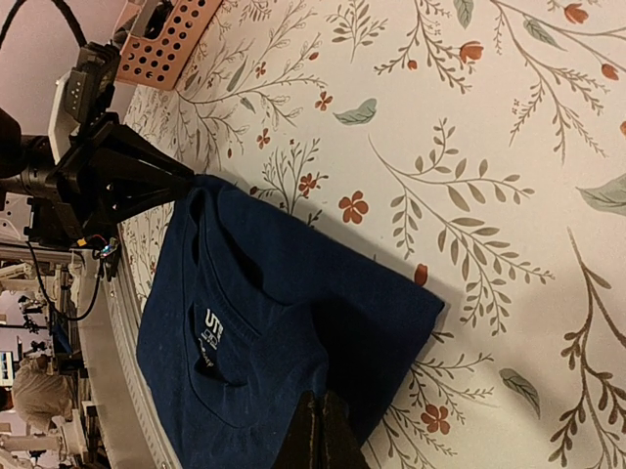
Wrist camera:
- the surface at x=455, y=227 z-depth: 0.124 metres
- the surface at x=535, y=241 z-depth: 0.102 metres
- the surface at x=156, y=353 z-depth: 0.240 metres
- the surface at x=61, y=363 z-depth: 2.345 metres
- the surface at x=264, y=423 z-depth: 0.137 metres
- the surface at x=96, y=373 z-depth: 0.571 metres
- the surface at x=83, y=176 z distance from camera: 0.196 metres
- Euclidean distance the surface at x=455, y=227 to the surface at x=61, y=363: 3.532 metres
